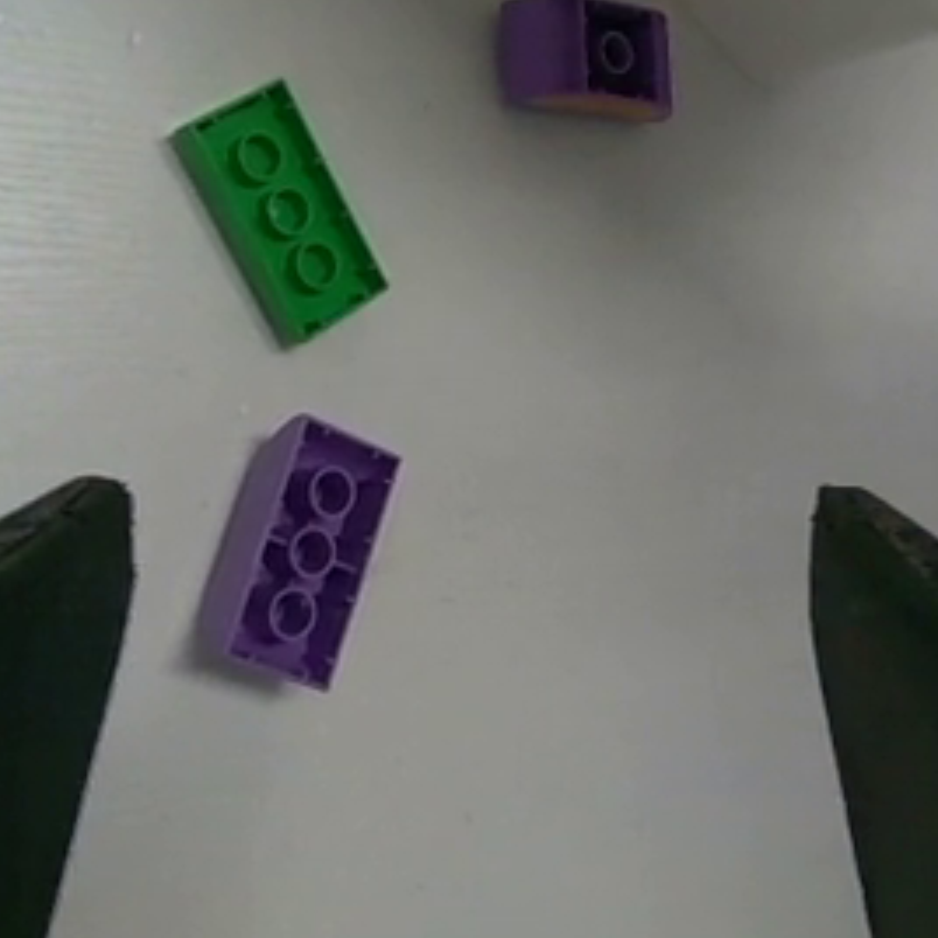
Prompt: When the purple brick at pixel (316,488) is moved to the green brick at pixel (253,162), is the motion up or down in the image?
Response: Up.

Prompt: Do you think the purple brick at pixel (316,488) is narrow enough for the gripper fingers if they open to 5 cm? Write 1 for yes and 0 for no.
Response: 1

